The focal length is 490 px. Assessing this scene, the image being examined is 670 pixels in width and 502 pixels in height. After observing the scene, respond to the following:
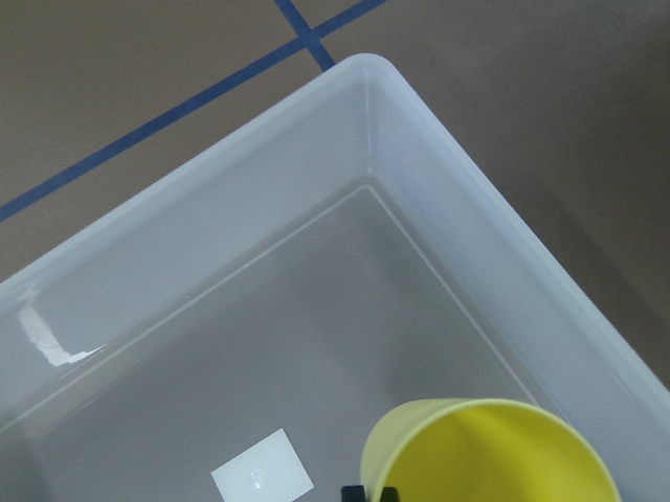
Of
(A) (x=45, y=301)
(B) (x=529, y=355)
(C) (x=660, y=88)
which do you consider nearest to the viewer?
(A) (x=45, y=301)

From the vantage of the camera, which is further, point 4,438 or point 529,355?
point 4,438

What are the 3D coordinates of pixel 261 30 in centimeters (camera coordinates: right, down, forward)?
(-5.0, -15.0, 32.7)

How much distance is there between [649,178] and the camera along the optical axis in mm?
282

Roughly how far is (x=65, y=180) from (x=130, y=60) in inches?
3.65

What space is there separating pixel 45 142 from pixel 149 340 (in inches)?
6.05

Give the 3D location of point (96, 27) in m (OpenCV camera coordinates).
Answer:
(-0.167, -0.158, 0.339)

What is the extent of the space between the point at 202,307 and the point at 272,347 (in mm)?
48

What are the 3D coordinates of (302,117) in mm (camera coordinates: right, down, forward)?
(-15, -61, 219)

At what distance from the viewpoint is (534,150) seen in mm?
291

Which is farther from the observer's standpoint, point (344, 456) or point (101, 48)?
point (101, 48)

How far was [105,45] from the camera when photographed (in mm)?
334

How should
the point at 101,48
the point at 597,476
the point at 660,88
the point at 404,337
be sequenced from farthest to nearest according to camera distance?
the point at 101,48 > the point at 660,88 > the point at 404,337 > the point at 597,476

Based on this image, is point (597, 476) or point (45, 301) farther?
point (45, 301)

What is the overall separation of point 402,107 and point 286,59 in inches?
5.62

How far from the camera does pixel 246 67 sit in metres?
0.32

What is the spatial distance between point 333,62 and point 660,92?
0.661 feet

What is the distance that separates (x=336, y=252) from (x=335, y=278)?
16mm

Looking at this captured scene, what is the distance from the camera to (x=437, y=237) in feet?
0.89

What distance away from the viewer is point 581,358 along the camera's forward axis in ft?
0.65

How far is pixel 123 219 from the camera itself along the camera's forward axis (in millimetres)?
198

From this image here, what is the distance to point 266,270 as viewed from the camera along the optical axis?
28.6 cm

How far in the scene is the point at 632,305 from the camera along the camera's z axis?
26.5 centimetres
